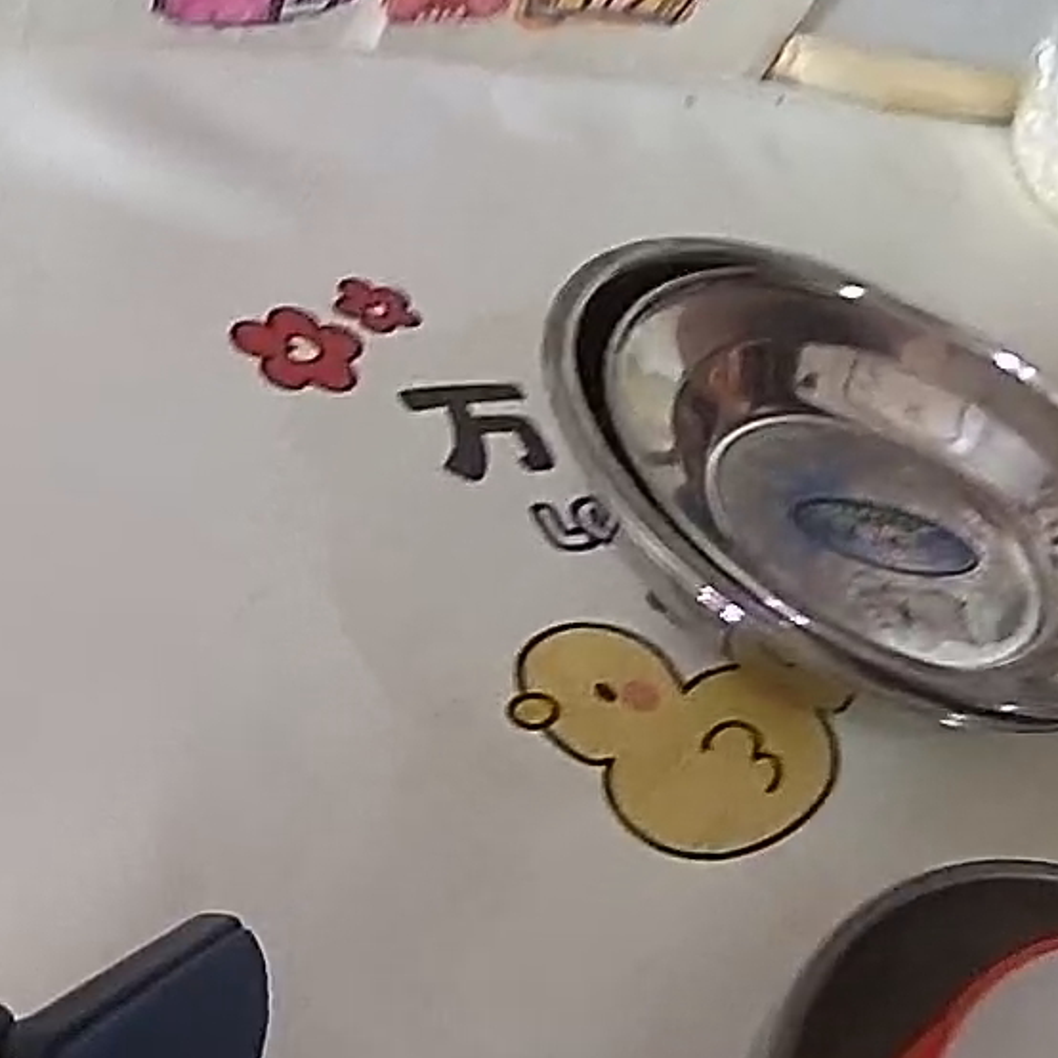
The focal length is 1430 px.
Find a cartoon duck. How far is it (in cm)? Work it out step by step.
Position in the image: (715, 764)
Endpoints: (510, 702), (825, 794)
Size in the image = sqrt((825 - 510)^2 + (794 - 702)^2) = 328 px
Physical size ≈ 6.8 cm
Depth = focal length * physical size / size in the image = 1430 * 6.8 / 328 = 29.6 cm
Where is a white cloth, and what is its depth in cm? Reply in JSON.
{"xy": [67, 634], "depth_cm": 23.6}
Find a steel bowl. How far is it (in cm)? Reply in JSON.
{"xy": [854, 480], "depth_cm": 36.5}
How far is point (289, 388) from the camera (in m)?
0.31
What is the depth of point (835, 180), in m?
0.52
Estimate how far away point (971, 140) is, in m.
0.61
